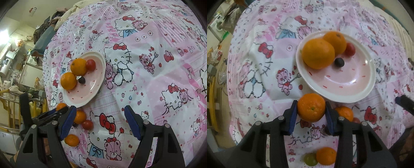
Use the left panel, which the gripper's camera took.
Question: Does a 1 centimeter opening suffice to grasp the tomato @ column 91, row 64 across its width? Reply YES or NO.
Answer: NO

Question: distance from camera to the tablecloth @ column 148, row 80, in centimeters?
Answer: approx. 15.6 centimeters

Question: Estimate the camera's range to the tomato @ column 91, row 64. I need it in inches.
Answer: approx. 9.6 inches

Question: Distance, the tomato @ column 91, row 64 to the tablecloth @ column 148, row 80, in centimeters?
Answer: approx. 17.3 centimeters

